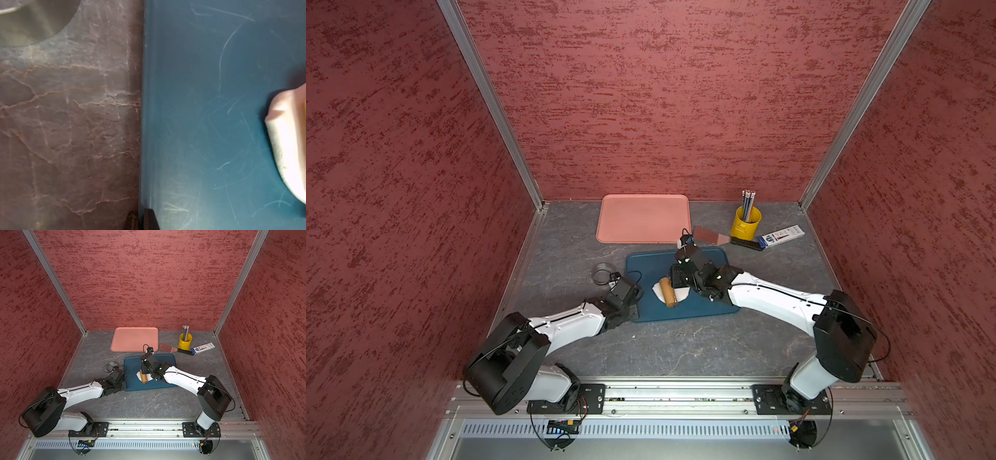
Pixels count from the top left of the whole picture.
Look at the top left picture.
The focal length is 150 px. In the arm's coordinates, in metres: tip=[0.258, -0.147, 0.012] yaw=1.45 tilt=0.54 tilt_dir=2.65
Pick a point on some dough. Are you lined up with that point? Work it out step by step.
Dough: pixel (289, 148)
Spot straight below the gripper: (140, 216)
Error right in the picture ≈ 0.102 m
Error up in the picture ≈ 0.039 m
Picture right, in the arm's axes = (cos(yaw), sin(yaw)) = (cos(1.45), sin(1.45)) = (0.121, 0.993)
Picture up, in the arm's axes = (-sin(yaw), cos(yaw)) = (-0.993, 0.121)
Move = error right · picture right + error up · picture up = 0.102 · (0.121, 0.993) + 0.039 · (-0.993, 0.121) = (-0.026, 0.106) m
Target = tip + move = (0.258, -0.147) + (-0.026, 0.106) = (0.232, -0.041) m
Distance to move = √((-0.026)² + 0.106²) = 0.109 m
Lined up (within 0.02 m)? 0.109 ≥ 0.02, so no
